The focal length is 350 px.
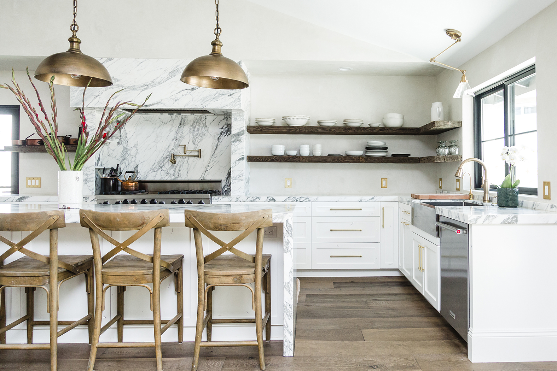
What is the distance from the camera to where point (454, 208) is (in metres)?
2.37

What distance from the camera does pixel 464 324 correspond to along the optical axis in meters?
2.10

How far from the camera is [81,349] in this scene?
218cm

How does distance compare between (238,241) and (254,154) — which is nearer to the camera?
(238,241)

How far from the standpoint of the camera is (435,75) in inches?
165

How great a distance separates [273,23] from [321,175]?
180 centimetres

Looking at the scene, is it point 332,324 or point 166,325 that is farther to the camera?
point 332,324

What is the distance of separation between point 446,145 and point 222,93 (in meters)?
2.45

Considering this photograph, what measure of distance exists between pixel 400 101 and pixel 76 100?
3.64 metres

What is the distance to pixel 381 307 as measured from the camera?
285cm

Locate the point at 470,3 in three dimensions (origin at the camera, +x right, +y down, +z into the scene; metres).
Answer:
(1.38, -1.31, 2.49)

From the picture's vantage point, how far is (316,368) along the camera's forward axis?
1.94 metres

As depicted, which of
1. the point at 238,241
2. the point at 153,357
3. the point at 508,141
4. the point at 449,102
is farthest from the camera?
the point at 449,102

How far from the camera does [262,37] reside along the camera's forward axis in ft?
11.8

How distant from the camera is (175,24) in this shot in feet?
11.8

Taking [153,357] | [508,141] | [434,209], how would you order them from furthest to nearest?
[508,141]
[434,209]
[153,357]

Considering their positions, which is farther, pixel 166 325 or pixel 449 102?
pixel 449 102

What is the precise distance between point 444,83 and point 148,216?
3598mm

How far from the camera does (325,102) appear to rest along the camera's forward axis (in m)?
4.24

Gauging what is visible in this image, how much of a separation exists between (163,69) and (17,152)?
2.11m

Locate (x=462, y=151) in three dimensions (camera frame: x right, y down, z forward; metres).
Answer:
(1.87, -0.34, 3.54)

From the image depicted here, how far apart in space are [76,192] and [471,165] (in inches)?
138

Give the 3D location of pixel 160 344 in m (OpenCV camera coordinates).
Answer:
(-0.65, 0.88, 1.92)
